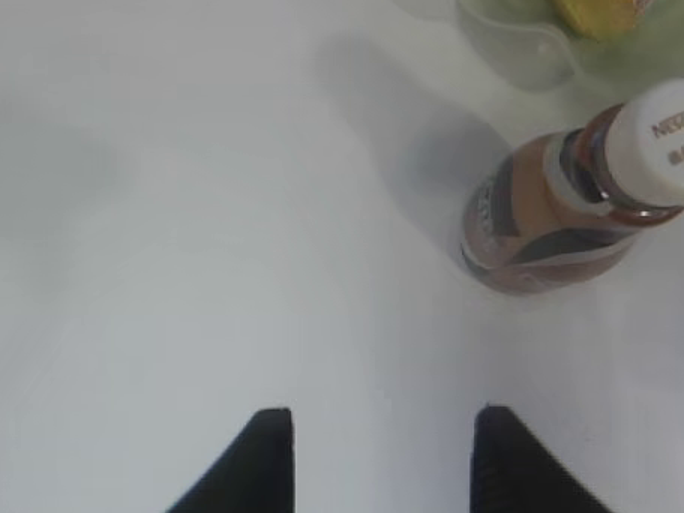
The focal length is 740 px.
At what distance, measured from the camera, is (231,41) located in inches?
14.32

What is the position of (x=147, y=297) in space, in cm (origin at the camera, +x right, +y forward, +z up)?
(-8.9, 34.3, -1.9)

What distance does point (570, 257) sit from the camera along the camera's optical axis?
0.263 metres

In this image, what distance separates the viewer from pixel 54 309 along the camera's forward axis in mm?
339

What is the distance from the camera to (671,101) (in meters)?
0.194

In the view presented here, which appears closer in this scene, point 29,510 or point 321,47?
point 29,510

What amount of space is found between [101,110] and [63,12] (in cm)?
5.1

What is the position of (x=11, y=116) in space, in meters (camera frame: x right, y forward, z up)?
(-0.153, 0.351, 0.065)

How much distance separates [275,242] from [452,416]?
0.384ft

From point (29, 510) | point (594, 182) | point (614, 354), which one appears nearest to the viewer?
point (594, 182)

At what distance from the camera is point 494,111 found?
1.206ft

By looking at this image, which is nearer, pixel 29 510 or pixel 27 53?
pixel 29 510

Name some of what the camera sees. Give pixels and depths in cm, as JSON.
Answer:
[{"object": "coffee", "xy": [594, 185], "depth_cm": 21.9}]

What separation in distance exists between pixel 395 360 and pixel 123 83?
0.184 m

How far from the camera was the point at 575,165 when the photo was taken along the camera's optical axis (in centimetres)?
22.9

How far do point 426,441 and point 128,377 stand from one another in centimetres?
13.9

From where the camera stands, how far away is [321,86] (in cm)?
36.3

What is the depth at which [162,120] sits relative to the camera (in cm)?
35.6
